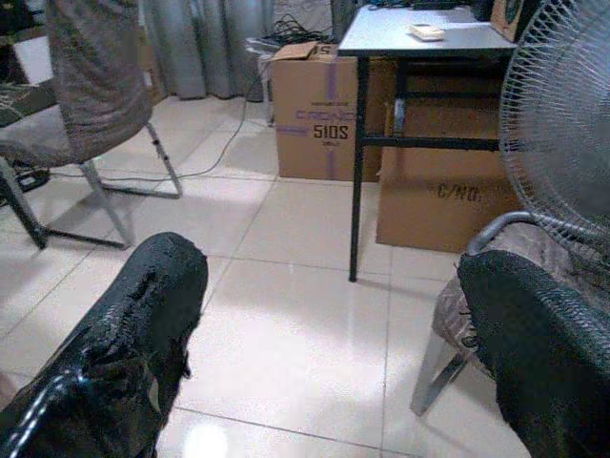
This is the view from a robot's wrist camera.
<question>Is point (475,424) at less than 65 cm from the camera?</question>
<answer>No.</answer>
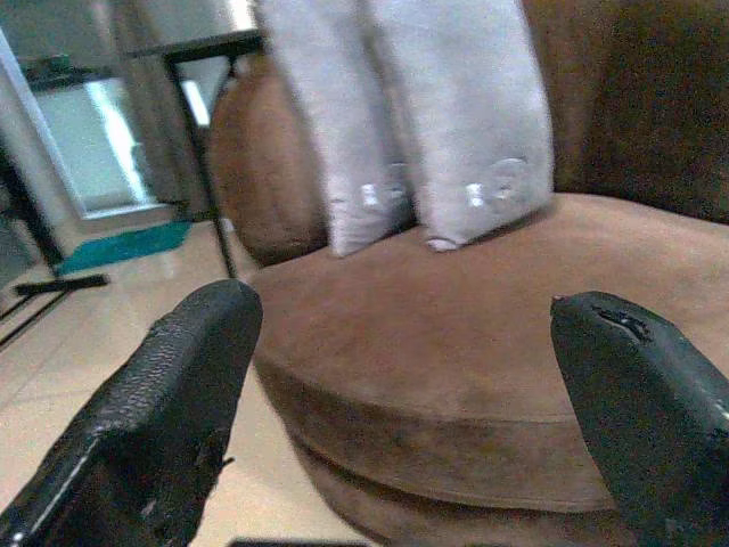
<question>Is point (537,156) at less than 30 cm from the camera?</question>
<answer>No.</answer>
